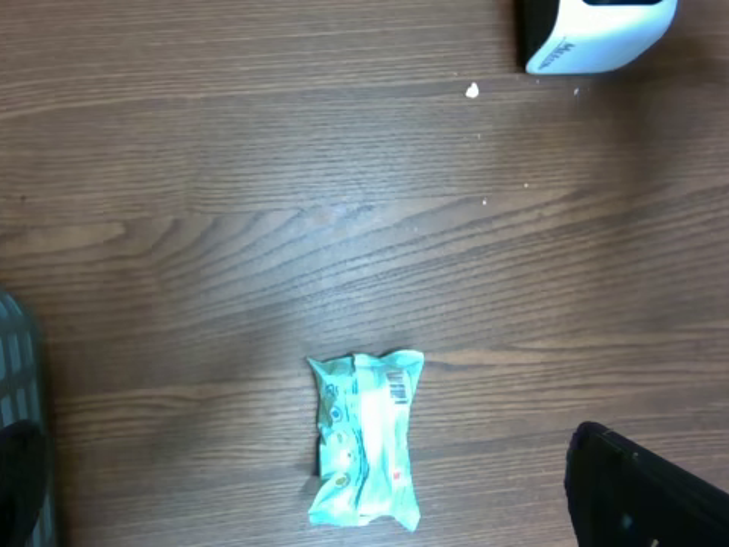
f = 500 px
- If you want to line up with the teal packet at (366, 385), is it a left or a right move?
- right
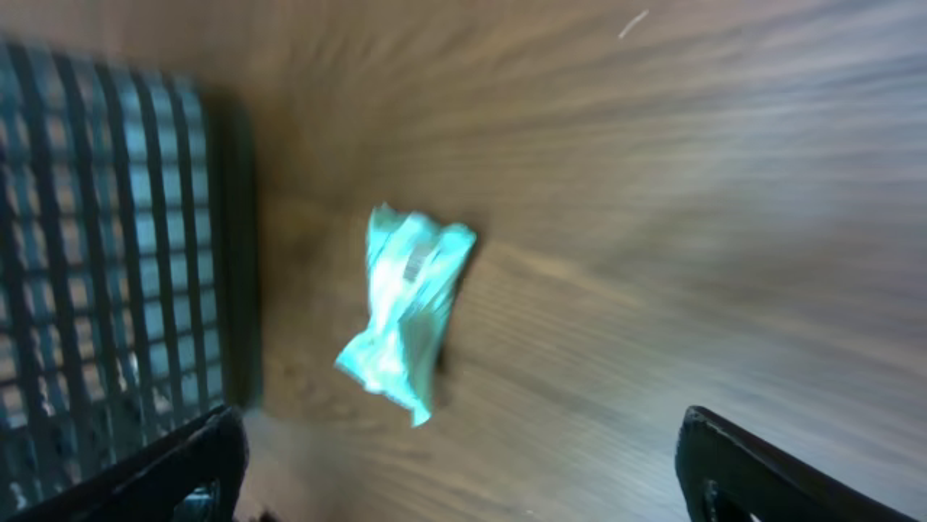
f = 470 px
- If you want to line up with the teal packet at (416, 251), is it a left or a right move?
- left
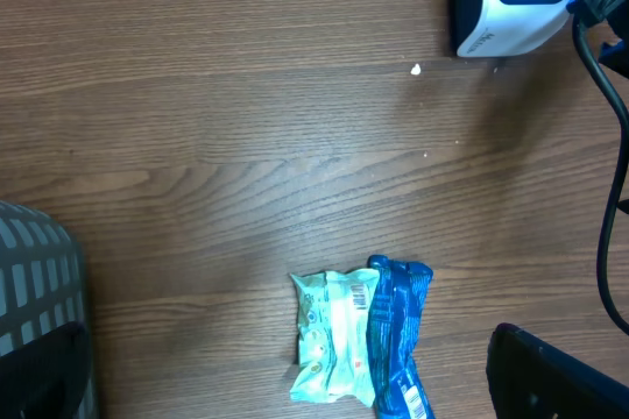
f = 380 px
- If you want to line up with the blue packet at (394, 296), is it a left or a right move?
- right
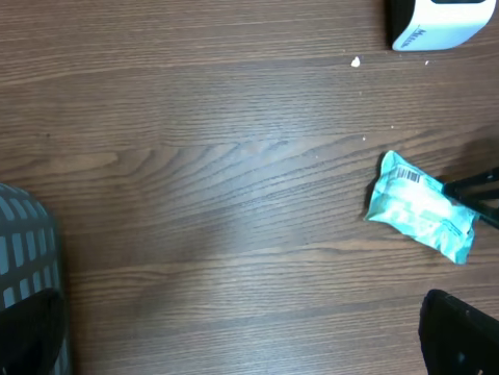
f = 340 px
- If you want to line up with the teal packet at (410, 204), is it a left or a right move?
- right
